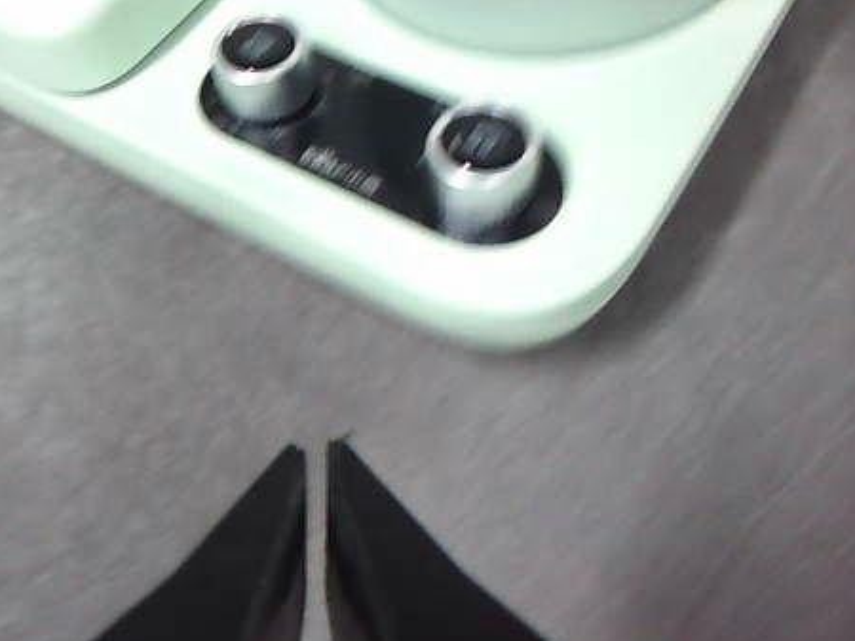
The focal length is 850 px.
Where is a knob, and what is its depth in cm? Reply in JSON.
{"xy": [265, 78], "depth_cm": 28.4}
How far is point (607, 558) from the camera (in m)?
0.256
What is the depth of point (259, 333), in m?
0.315
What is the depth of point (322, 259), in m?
0.278
